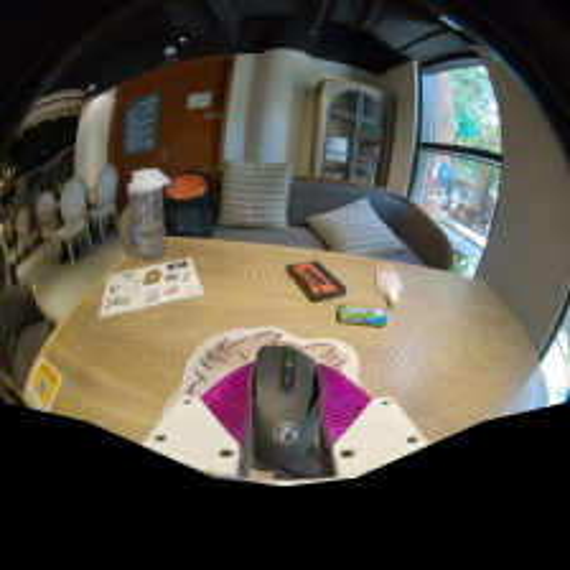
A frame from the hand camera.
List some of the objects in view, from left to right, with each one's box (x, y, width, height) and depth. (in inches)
1. sticker sheet: [99, 257, 105, 61], 15.7 in
2. gray sofa: [120, 173, 333, 97], 46.5 in
3. clear plastic bottle: [127, 168, 43, 92], 14.8 in
4. black backpack: [163, 168, 48, 69], 43.8 in
5. striped pillow: [216, 160, 77, 69], 49.5 in
6. striped pillow: [305, 198, 100, 59], 47.5 in
7. wooden display cabinet: [310, 76, 84, 110], 76.9 in
8. green gum pack: [336, 305, 51, 23], 14.4 in

